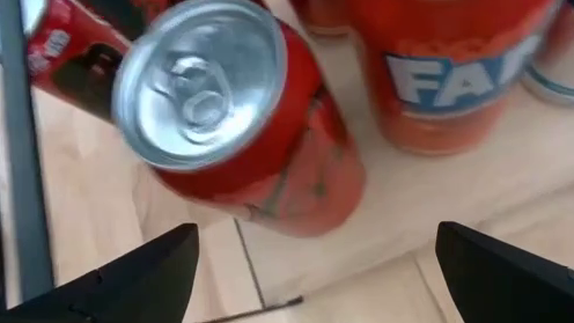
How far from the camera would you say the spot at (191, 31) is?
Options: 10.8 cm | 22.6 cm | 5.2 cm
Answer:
10.8 cm
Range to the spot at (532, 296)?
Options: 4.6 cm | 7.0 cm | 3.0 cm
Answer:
7.0 cm
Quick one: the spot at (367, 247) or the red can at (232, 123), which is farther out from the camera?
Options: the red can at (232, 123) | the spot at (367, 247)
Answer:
the spot at (367, 247)
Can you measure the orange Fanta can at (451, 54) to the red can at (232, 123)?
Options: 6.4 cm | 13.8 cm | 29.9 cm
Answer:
6.4 cm
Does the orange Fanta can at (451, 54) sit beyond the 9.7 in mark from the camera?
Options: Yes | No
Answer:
No
